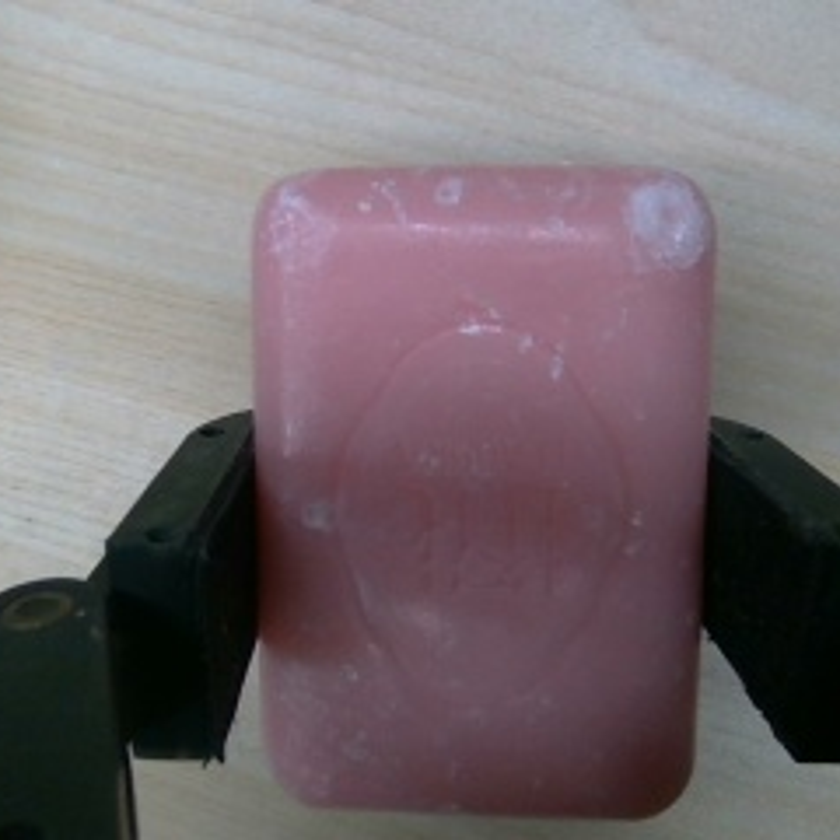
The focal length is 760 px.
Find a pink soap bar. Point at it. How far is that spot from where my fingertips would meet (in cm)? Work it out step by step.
Where the fingertips would meet: pixel (468, 463), depth ≈ 11.2 cm
Pink soap bar: pixel (484, 299), depth ≈ 7.9 cm
Ahead = object depth − fingertip depth = 7.9 − 11.2 = -3.3 cm
Right of the fingertips ≈ -0.1 cm
Down from the fingertips ≈ -1.9 cm
Total distance = √(ahead² + right² + down²) = √((-3.3)² + (-0.1)² + (-1.9)²) = 3.8 cm
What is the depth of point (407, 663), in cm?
8.5
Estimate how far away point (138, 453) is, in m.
0.133
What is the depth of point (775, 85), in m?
0.113
